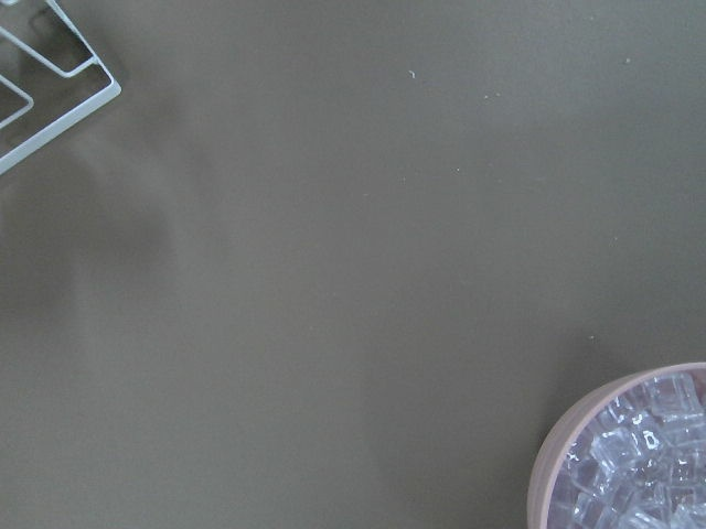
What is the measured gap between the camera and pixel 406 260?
0.39m

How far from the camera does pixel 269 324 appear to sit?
0.38m

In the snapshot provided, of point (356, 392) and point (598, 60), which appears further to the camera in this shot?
point (598, 60)

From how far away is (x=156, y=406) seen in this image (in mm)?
366

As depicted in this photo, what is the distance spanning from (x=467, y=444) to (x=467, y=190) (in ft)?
0.62

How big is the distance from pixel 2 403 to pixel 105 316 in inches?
3.64

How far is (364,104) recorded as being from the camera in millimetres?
399

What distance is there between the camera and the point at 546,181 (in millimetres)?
398

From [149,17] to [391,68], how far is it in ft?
0.63

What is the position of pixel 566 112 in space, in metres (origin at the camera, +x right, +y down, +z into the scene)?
(0.168, -0.122, 0.405)

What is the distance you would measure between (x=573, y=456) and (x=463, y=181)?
0.21 metres

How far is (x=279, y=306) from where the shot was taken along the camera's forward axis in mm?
378

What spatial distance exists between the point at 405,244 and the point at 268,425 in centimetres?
16.6

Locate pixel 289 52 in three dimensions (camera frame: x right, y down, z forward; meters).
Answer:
(-0.050, -0.169, 0.402)

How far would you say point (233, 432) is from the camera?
0.37 m

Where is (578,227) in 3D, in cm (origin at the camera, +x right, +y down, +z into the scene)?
(17.3, -3.1, 39.5)

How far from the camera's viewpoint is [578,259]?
0.39 meters

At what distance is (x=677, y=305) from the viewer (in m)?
0.39

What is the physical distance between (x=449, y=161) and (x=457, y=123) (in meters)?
0.03

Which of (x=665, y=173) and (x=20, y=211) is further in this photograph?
(x=665, y=173)
